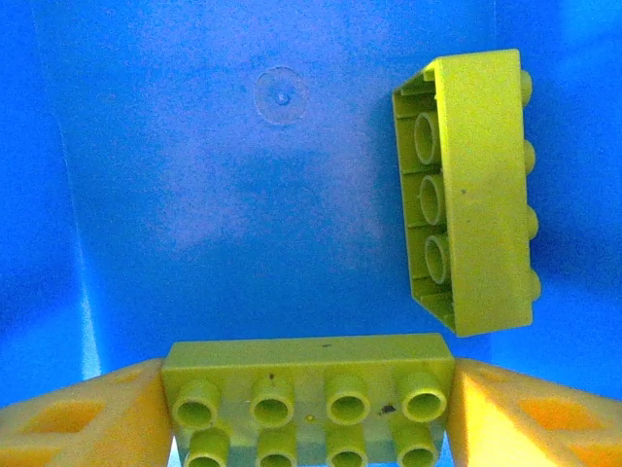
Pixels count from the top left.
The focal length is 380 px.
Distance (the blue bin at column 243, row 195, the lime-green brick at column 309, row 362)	5.3 cm.
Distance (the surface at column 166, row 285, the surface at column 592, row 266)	10.9 cm.
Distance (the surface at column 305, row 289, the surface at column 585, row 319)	7.1 cm.
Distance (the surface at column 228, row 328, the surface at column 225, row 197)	4.0 cm.
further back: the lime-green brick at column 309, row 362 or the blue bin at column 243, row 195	The blue bin.
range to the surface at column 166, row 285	11.4 cm.
